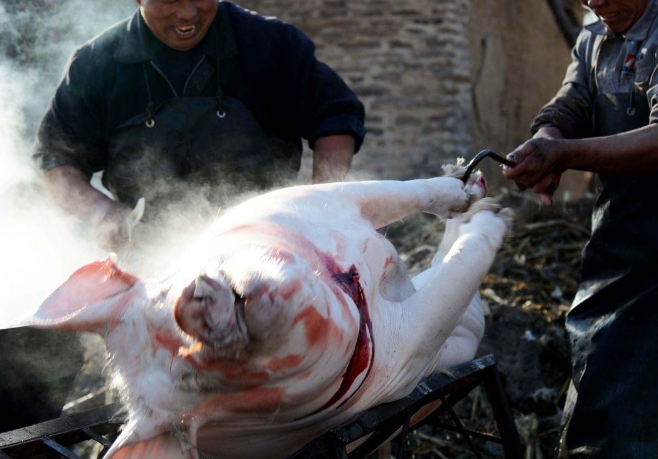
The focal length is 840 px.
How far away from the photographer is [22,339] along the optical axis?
2.38 meters

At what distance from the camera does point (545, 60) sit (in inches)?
451

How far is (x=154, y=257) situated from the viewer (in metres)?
3.20

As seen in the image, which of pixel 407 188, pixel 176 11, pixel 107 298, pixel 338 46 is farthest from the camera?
pixel 338 46

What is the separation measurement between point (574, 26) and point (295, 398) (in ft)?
15.6

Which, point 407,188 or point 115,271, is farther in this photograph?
point 407,188

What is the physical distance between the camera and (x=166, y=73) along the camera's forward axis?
3327mm

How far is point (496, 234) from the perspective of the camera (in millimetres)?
2471

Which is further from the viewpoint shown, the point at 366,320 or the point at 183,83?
the point at 183,83

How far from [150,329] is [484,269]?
3.24 ft

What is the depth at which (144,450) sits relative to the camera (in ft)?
5.51

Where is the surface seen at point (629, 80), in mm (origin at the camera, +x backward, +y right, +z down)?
(-2835, 1002, -497)

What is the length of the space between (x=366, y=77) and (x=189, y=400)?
7.86 meters

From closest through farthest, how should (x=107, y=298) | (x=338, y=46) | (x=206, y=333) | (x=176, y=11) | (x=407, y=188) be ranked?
(x=206, y=333)
(x=107, y=298)
(x=407, y=188)
(x=176, y=11)
(x=338, y=46)

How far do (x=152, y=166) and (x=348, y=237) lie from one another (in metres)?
1.55

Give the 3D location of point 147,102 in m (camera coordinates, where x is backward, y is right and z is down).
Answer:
(-3.32, -0.73, -0.51)

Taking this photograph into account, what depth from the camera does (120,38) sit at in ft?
11.2

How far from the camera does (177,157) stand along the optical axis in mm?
3304

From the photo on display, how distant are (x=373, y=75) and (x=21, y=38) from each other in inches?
146

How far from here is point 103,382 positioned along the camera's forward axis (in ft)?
16.5

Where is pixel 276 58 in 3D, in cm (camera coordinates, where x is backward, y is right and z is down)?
(-344, -22, -71)

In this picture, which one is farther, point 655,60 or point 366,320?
point 655,60

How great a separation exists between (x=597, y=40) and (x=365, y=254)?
1532mm
